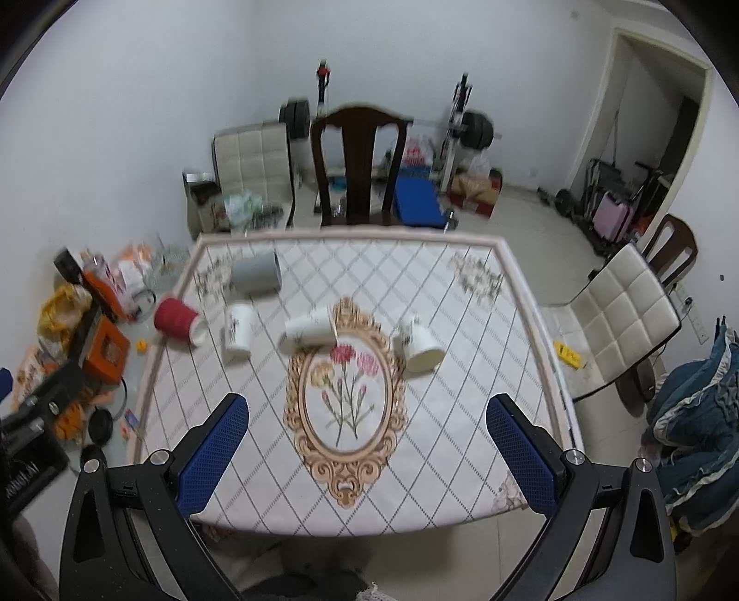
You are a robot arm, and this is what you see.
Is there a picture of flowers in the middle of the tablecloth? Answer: Yes, a bunch of flowers is shown inside an ornate oval frame.
How far is it from the spot at pixel x=267, y=166 over to the dark wooden chair located at x=357, y=166? Measure in centimetres. Answer: 46.8
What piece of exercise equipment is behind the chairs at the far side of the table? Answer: A barbell on a rack is behind them.
does the spot at pixel x=401, y=119 exceed 45 cm in distance from the camera
Reply YES or NO. Answer: YES.
How far back from the lens is the spot at pixel x=393, y=114? Measure in centimetres. Answer: 102.6
Which is the far one, the spot at pixel x=511, y=243 or the dark wooden chair located at x=357, y=166? Answer: spot at pixel x=511, y=243
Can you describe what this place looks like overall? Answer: A table with a diamond-patterned, floral cover stands in a white-walled room, with several cups lying on it and two dark gripper arms with blue pads reaching over it. Chairs stand around the table, and a barbell on a rack is visible behind it. Assorted clutter is piled along the left side, and a doorway opens at the right.
